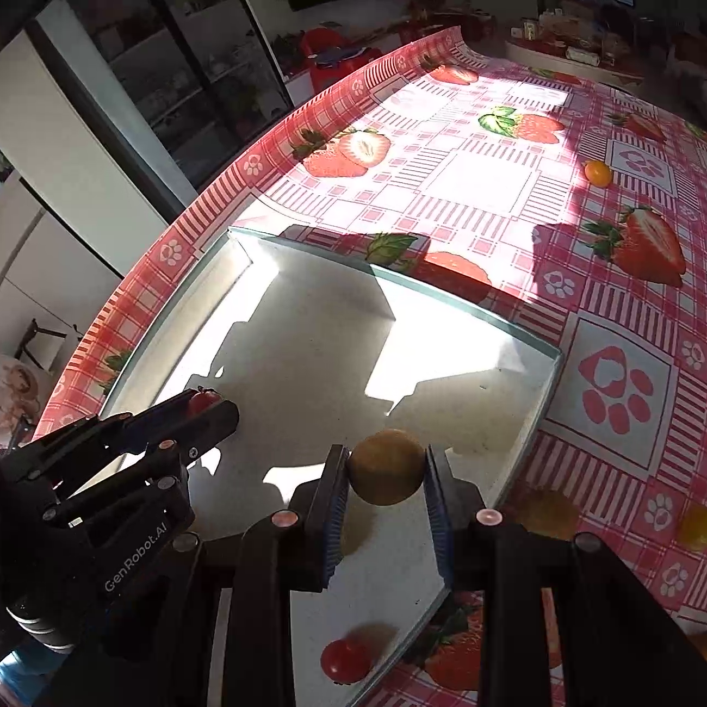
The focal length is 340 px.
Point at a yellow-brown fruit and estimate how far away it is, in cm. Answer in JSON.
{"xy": [388, 466], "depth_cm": 10.6}
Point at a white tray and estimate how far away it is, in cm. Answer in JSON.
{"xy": [317, 348], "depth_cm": 17.5}
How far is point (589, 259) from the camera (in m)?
0.168
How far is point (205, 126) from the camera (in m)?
1.162
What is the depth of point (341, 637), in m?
0.116
